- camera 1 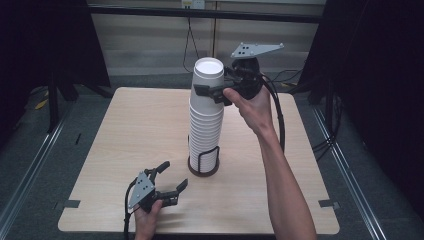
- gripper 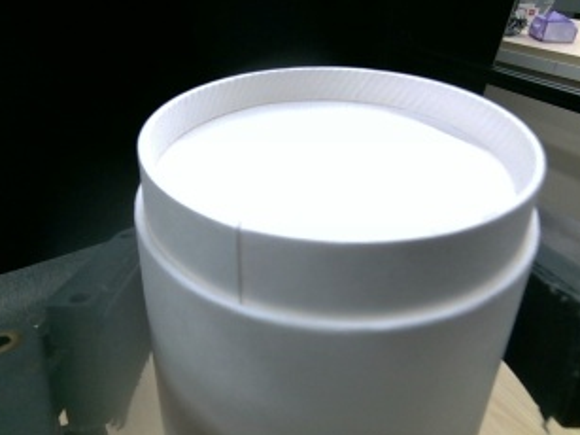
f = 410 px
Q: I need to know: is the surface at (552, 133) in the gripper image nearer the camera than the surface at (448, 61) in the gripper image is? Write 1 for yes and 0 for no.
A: 0
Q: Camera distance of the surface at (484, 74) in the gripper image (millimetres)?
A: 1131 millimetres.
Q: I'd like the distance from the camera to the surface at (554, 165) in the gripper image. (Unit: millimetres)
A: 1403 millimetres.
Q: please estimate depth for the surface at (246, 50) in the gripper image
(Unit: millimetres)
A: 914 millimetres.
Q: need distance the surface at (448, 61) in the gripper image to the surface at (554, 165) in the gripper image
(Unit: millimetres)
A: 563 millimetres.
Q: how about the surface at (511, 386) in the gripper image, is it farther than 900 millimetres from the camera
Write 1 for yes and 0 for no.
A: 0
